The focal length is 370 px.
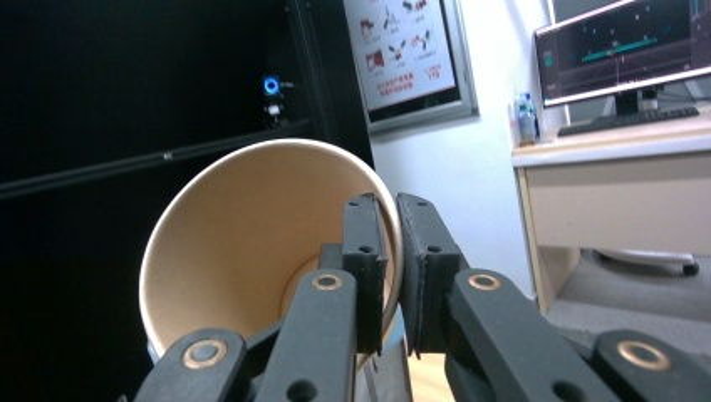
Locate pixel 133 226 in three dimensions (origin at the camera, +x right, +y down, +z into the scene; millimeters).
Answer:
(-738, 88, 1209)

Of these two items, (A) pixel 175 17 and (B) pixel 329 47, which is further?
(B) pixel 329 47

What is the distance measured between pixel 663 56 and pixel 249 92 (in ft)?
5.30

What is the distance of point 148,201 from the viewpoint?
123.9 centimetres

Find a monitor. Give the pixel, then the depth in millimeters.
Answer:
[619,42], 1446 millimeters

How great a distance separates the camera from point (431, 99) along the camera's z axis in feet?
5.26

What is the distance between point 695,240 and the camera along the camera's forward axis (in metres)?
1.18

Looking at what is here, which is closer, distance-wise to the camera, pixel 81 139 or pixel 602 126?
pixel 81 139

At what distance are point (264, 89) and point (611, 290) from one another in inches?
70.41

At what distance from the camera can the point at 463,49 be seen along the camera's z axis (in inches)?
56.79

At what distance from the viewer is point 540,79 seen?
1.68m

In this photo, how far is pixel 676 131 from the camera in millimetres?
1143

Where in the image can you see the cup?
(252, 258)

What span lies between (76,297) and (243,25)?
3.770 ft

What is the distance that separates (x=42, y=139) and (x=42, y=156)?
48 millimetres

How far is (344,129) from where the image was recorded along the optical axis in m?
1.65

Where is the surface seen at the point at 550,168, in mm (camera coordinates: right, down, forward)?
(755, -125, 1398)

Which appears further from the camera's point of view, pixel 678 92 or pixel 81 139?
pixel 678 92

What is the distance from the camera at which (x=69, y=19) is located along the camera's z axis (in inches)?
42.82
